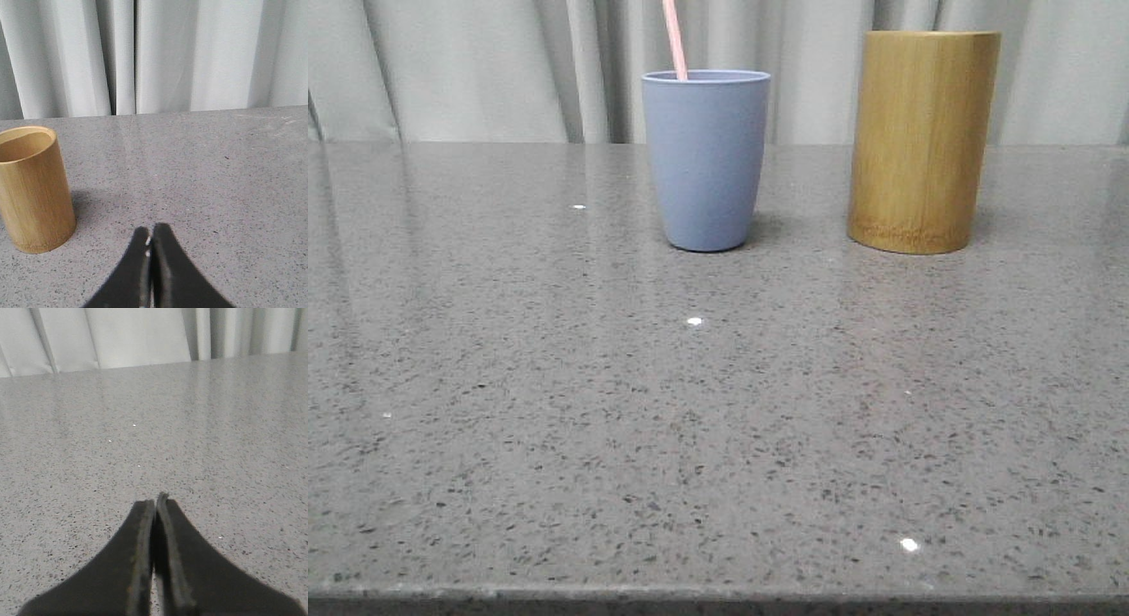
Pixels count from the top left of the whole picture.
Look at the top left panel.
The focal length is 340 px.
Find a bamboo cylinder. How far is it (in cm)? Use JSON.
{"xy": [28, 186], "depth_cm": 35.0}
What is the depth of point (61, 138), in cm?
64.5
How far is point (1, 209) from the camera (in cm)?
37.0
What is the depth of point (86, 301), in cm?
34.5
